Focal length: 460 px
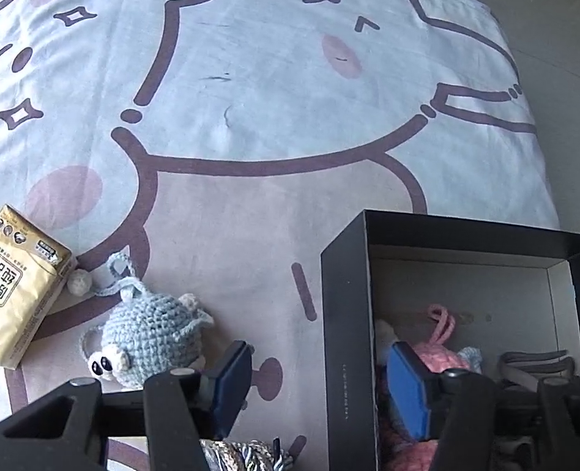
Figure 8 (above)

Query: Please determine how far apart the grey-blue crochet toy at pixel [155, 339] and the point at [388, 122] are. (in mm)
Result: about 236 millimetres
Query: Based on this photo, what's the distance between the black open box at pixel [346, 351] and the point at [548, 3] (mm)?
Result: about 1066 millimetres
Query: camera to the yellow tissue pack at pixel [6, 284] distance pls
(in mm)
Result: about 205 millimetres
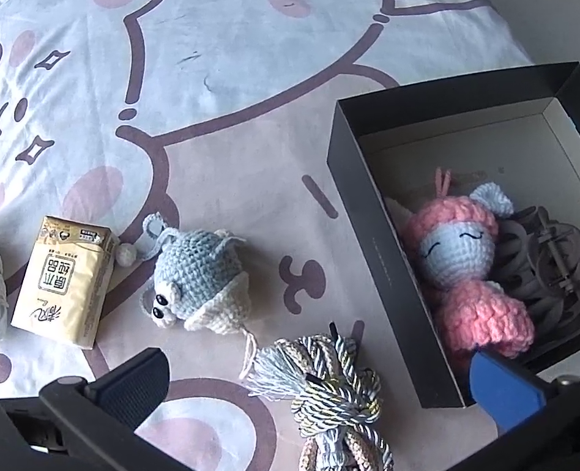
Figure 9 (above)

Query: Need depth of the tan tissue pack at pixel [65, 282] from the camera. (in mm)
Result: about 251 millimetres
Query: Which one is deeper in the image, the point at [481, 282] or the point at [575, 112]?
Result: the point at [575, 112]
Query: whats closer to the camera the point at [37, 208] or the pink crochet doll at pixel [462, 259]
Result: the pink crochet doll at pixel [462, 259]
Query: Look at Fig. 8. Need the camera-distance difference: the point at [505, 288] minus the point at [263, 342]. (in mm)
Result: about 54 millimetres
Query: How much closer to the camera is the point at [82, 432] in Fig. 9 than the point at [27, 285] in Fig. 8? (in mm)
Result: 136 millimetres
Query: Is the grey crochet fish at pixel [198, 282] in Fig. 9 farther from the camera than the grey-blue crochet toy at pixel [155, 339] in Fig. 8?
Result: yes
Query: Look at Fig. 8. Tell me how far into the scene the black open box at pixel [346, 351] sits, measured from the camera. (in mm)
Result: about 232 millimetres
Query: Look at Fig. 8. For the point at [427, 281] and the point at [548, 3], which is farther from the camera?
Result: the point at [548, 3]
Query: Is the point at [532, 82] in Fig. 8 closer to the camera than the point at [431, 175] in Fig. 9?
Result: no
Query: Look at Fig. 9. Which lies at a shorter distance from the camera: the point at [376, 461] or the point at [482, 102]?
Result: the point at [376, 461]
